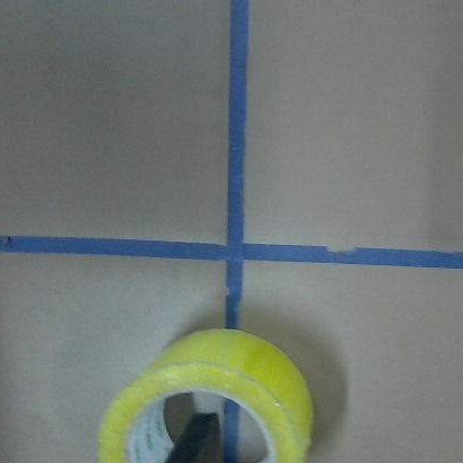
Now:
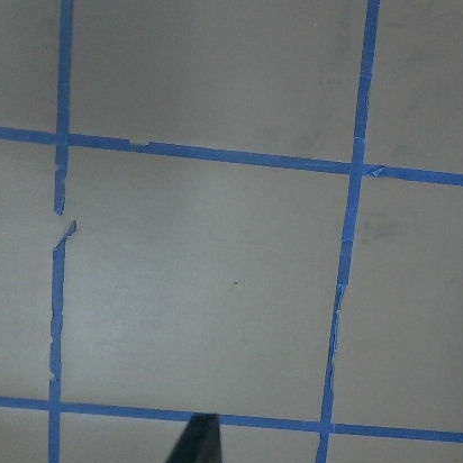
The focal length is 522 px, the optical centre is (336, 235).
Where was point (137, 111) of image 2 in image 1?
[338, 206]
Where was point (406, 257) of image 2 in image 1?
out of view
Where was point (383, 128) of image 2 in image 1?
out of view
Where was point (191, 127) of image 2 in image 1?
[415, 223]
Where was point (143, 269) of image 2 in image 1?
[348, 422]
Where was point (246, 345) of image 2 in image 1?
out of view
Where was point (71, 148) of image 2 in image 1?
[247, 264]
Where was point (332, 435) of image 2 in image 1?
out of view
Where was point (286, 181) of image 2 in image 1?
out of view
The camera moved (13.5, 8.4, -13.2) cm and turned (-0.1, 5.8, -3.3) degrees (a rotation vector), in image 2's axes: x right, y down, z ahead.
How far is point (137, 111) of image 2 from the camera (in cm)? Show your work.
In image 1: (338, 206)
Lens distortion: small
With the camera's turn undone = (338, 206) rotated by (0.1, -5.8, 3.3) degrees = (287, 204)
Disparity in x = 287 - 137 = 150 px
Pixels from centre = 287 - 336 = -49 px
Depth = (focal length · move right - pixels from centre · move ahead) / disparity = (522 · 13.5 - (-49) · (-13.2)) / 150 = (7047 - 646.8) / 150 = 6400.2 / 150 = 42.7 cm
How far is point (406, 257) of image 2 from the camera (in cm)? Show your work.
In image 1: out of view, so can't triangulate
Estimated depth ≈ 45.8 cm
